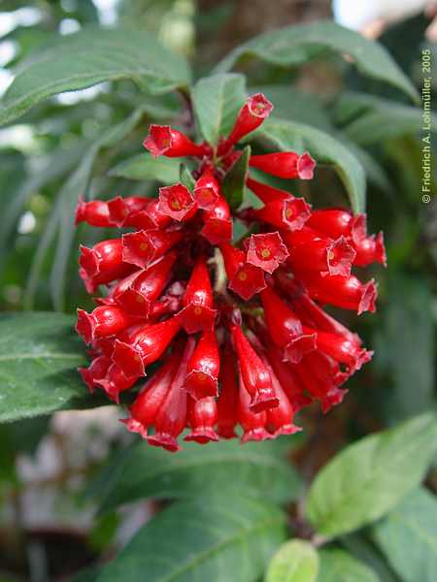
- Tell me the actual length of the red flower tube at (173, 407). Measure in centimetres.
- 2.2 centimetres.
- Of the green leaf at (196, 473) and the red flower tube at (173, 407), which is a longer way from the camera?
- The green leaf.
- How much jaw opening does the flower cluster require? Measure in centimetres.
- 5.9 centimetres.
